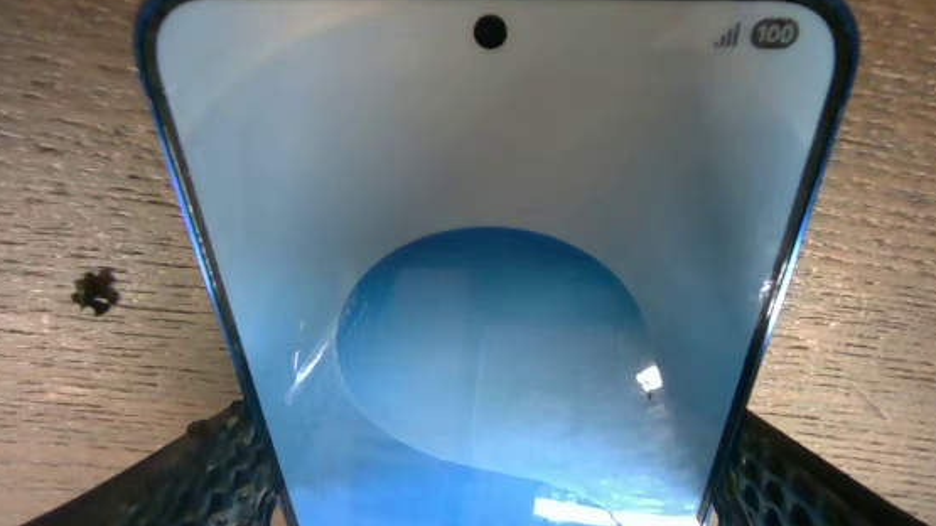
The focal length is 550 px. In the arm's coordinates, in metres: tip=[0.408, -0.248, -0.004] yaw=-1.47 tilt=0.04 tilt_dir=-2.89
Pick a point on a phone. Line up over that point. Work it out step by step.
Phone: pixel (496, 161)
Where the gripper would land: (498, 432)
Error right in the picture ≈ -0.001 m
Error up in the picture ≈ 0.052 m
Picture right, in the arm's axes = (cos(yaw), sin(yaw)) = (cos(-1.47), sin(-1.47)) = (0.101, -0.995)
Picture up, in the arm's axes = (-sin(yaw), cos(yaw)) = (0.995, 0.101)
Move = error right × picture right + error up × picture up = -0.001 × (0.101, -0.995) + 0.052 × (0.995, 0.101) = (0.052, 0.006) m
Goal = tip + move = (0.408, -0.248) + (0.052, 0.006) = (0.460, -0.242) m
Distance to move = √(0.052² + 0.006²) = 0.052 m
Lined up already (within 0.02 m)? 0.052 ≥ 0.02, so no
